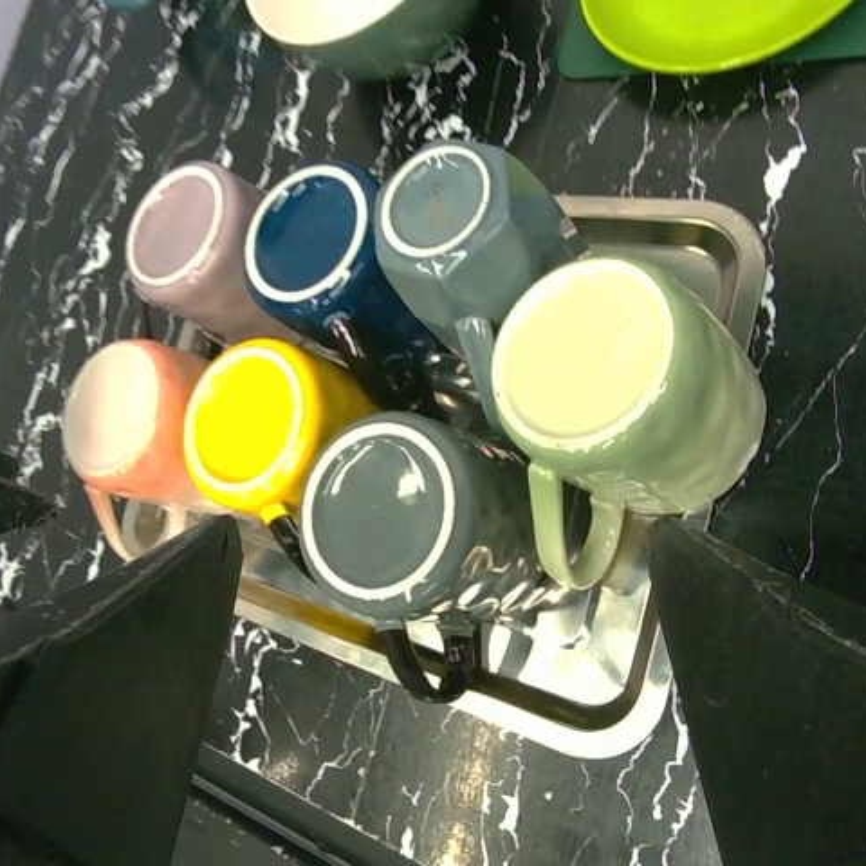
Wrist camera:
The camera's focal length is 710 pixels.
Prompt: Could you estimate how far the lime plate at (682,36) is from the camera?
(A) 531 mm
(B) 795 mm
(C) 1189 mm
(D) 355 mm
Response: D

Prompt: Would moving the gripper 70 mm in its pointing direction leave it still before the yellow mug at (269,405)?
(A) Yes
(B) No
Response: A

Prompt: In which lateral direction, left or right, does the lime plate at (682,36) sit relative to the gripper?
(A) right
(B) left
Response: A

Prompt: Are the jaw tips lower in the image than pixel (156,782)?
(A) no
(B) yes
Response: A

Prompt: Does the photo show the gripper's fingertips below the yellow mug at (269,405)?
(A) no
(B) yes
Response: B

